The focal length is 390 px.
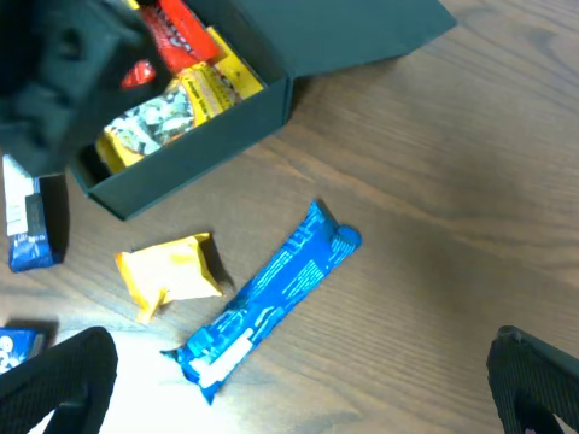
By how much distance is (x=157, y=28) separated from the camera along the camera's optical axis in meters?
0.362

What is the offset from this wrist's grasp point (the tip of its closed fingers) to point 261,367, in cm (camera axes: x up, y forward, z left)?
(-9.4, 24.0, 2.6)

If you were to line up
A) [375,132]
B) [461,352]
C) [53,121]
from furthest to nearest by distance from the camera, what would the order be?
[375,132] > [461,352] > [53,121]

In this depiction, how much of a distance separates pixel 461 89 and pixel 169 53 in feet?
0.999

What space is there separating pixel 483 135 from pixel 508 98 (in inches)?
2.33

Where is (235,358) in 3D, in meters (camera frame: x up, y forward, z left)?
(-0.108, 0.300, 0.041)

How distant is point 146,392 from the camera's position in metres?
0.324

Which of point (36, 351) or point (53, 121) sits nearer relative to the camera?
point (53, 121)

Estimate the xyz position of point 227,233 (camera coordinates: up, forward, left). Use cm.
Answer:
(-1.5, 36.3, 5.7)

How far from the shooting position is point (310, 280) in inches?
12.67

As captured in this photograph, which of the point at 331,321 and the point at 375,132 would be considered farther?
the point at 375,132

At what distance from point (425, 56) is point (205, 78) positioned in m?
0.245

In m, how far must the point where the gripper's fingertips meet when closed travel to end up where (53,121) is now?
0.121

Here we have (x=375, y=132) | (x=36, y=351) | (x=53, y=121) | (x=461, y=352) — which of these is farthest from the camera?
(x=375, y=132)

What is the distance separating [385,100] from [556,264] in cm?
23.6

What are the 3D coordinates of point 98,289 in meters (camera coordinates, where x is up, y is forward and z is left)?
(-0.064, 0.343, 0.166)

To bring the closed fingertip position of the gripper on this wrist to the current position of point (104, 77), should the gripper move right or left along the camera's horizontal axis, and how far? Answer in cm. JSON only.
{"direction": "left", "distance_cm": 6.8}

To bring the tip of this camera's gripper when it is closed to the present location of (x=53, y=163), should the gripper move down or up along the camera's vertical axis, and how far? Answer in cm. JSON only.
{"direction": "up", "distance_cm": 5.5}

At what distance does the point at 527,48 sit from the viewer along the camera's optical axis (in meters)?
0.442

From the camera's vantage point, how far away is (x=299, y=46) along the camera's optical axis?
1.101ft

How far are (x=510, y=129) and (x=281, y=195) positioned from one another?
0.847ft

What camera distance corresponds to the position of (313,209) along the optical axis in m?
0.345

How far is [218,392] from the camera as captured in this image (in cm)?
32.8

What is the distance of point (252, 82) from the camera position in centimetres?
36.9

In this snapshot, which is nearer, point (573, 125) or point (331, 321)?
point (331, 321)

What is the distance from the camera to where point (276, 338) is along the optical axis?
0.342m

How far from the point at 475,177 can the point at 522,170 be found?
0.054 meters
